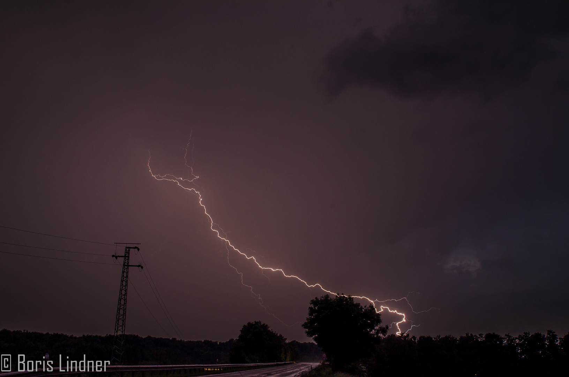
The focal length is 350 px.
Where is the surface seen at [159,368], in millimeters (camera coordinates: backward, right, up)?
(-20688, -7473, -10710)

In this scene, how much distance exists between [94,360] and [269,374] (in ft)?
62.4

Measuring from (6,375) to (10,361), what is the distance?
6.09 m

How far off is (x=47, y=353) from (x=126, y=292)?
22.1m

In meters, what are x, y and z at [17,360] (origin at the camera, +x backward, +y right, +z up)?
(-14.18, -10.93, -7.04)

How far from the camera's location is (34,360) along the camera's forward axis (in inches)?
563

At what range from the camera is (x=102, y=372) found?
602 inches

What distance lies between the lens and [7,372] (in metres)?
11.0

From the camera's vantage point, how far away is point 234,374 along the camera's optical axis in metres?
25.6

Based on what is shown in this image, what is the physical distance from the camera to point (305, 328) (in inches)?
1601

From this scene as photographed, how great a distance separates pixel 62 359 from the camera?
48.9ft

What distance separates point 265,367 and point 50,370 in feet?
156

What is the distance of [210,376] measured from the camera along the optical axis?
2297 cm

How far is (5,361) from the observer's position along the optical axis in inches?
565

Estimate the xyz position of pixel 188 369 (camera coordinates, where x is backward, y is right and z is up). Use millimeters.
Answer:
(-27562, -7627, -14380)

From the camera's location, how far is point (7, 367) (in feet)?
45.1
